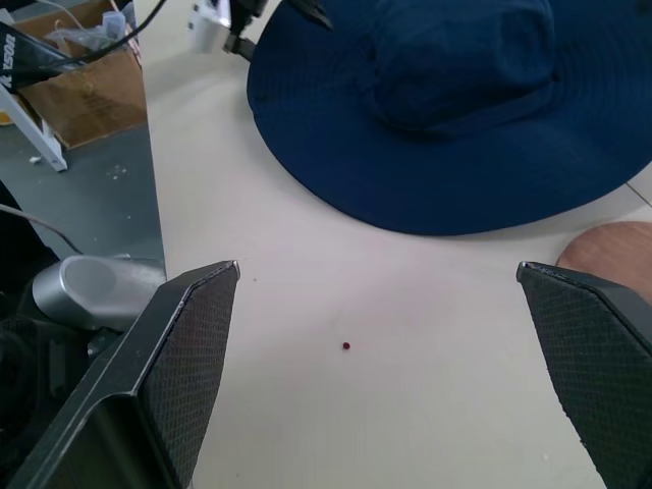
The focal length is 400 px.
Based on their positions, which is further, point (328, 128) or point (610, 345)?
point (328, 128)

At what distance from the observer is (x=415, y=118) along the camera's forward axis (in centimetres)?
34.5

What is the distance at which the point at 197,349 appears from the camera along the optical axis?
0.242ft

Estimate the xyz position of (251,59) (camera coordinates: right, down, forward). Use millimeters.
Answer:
(-75, -199, 430)

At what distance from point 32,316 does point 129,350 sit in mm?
454

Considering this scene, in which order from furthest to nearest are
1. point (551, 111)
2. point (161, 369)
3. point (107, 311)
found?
1. point (107, 311)
2. point (551, 111)
3. point (161, 369)

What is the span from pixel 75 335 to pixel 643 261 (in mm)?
524

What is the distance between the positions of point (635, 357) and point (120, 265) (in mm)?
543

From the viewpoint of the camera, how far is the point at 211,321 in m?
0.082

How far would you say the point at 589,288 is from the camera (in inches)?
3.03

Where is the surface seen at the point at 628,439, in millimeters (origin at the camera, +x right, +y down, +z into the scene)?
(51, 32, 66)

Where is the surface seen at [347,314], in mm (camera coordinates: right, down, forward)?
(19, 50, 285)

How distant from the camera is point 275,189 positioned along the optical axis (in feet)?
1.172

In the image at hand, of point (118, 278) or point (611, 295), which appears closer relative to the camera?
point (611, 295)

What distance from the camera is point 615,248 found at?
288 millimetres

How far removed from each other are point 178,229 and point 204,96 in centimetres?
17.3

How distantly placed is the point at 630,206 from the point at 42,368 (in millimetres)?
513

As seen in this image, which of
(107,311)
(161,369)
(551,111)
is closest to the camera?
(161,369)

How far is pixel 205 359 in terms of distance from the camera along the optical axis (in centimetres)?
7.8

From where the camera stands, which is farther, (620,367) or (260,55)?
(260,55)

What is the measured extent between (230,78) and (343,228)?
24.1 centimetres

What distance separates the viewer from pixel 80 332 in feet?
1.475

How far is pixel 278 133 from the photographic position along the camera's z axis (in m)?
0.383
